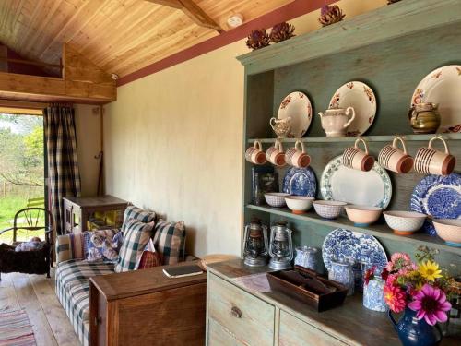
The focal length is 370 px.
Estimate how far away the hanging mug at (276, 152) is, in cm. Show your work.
Endpoints: (277, 138), (277, 166)
Real span ≈ 14.8 cm
Span in pixels = 166 - 138 = 28 px
Depth = focal length * real span / span in pixels = 370 * 14.8 / 28 = 195.6 cm
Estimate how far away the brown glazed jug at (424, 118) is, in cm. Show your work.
Endpoints: (408, 118), (440, 118)
Real span ≈ 11.3 cm
Span in pixels = 440 - 408 = 32 px
Depth = focal length * real span / span in pixels = 370 * 11.3 / 32 = 130.7 cm
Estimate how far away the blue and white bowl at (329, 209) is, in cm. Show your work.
Endpoints: (313, 203), (346, 204)
Real span ≈ 15.6 cm
Span in pixels = sqrt((346 - 313)^2 + (204 - 203)^2) = 33 px
Depth = focal length * real span / span in pixels = 370 * 15.6 / 33 = 174.9 cm
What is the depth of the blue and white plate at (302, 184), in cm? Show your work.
Endpoints: (282, 183), (317, 183)
Real span ≈ 19.7 cm
Span in pixels = 317 - 282 = 35 px
Depth = focal length * real span / span in pixels = 370 * 19.7 / 35 = 208.3 cm
